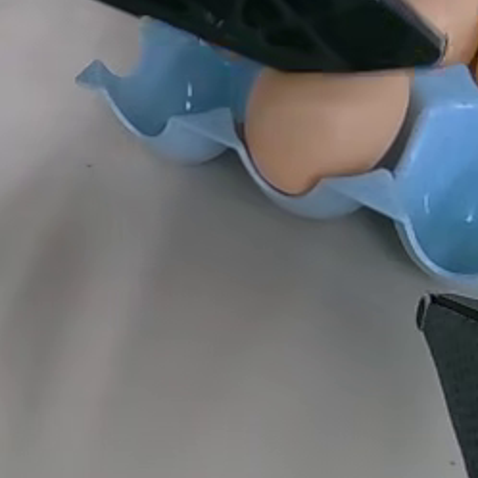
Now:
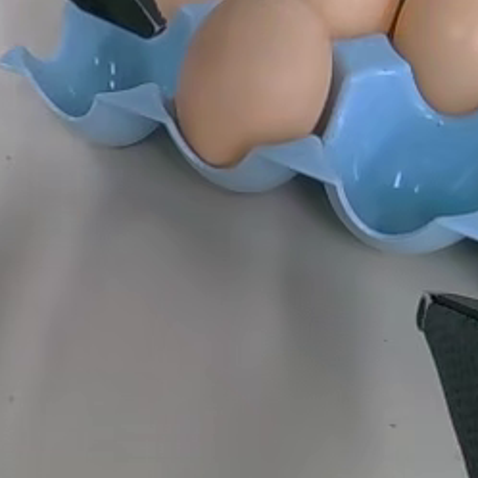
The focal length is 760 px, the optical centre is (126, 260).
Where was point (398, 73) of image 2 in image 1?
[477, 108]
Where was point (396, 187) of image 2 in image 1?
[468, 222]
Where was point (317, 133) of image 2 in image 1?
[388, 167]
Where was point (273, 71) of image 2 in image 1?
[347, 103]
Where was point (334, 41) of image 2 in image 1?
[413, 72]
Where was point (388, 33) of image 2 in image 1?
[470, 64]
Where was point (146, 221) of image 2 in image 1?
[214, 242]
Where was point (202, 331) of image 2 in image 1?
[261, 355]
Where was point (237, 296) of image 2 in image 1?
[298, 323]
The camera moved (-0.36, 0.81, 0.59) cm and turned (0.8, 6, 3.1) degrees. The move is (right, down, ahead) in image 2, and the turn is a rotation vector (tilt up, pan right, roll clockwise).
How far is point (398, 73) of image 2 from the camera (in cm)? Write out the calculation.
Match in image 1: (477, 108)
Lens distortion: small
Corrected for the turn = (477, 108) rotated by (-0.8, -6, -3.1) degrees = (376, 109)
Shift in y = 109 − 73 = 36 px
Pixels from centre = 109 − 260 = -151 px
Depth = (focal length × move down − pixels from centre × move ahead) ÷ shift = (760 × 0.81 − (-151) × 0.59) ÷ 36 = (615.6 − (-89.09)) ÷ 36 = 704.69 ÷ 36 = 19.6 cm
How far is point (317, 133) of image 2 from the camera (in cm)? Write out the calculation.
Match in image 1: (388, 167)
Lens distortion: small
Corrected for the turn = (388, 167) rotated by (-0.8, -6, -3.1) degrees = (297, 169)
Shift in y = 169 − 133 = 36 px
Pixels from centre = 169 − 260 = -91 px
Depth = (focal length × move down − pixels from centre × move ahead) ÷ shift = (760 × 0.81 − (-91) × 0.59) ÷ 36 = (615.6 − (-53.69)) ÷ 36 = 669.29 ÷ 36 = 18.6 cm
